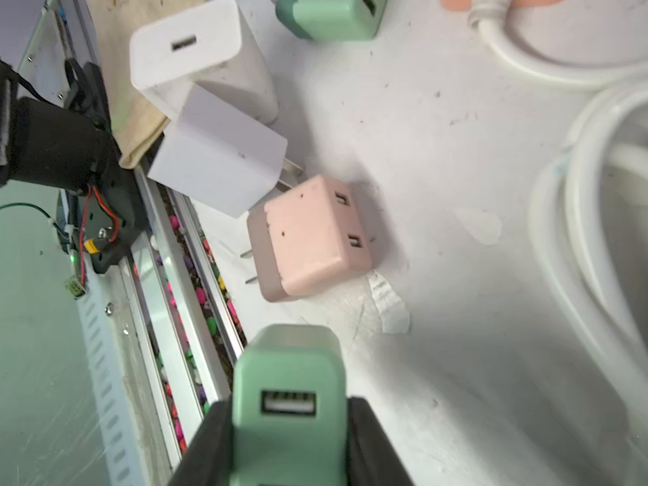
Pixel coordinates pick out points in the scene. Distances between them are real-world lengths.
Input: distance from pixel (340, 244) to pixel (404, 24)? Answer in a sentence.
Output: From pixel (340, 244) to pixel (404, 24) it is 9.9 cm.
Input: What's the additional depth of pixel (404, 24) compared with pixel (565, 364)? Answer in a sentence.
Output: Along the optical axis, pixel (404, 24) is offset behind pixel (565, 364) by 3.5 cm.
Input: Is the separation between pixel (598, 217) and the camera under 8 cm?
Output: Nope.
